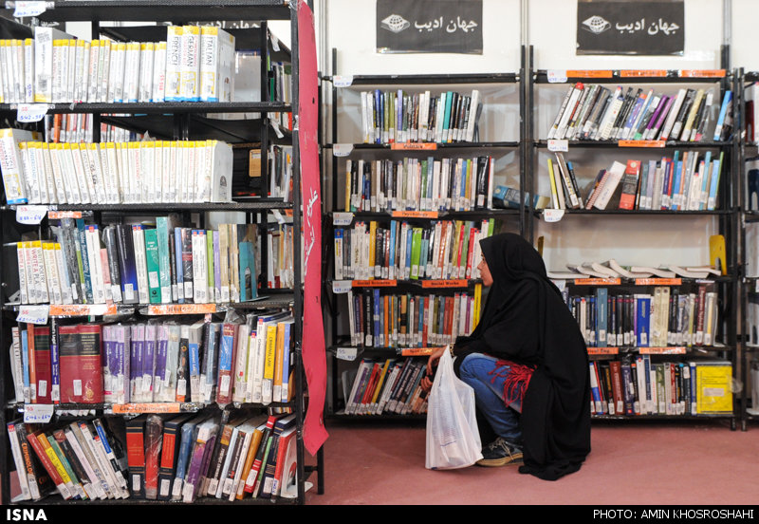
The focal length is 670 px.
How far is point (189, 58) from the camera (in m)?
2.71
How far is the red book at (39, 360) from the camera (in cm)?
282.2
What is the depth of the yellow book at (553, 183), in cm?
412.9
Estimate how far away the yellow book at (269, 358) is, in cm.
278.5
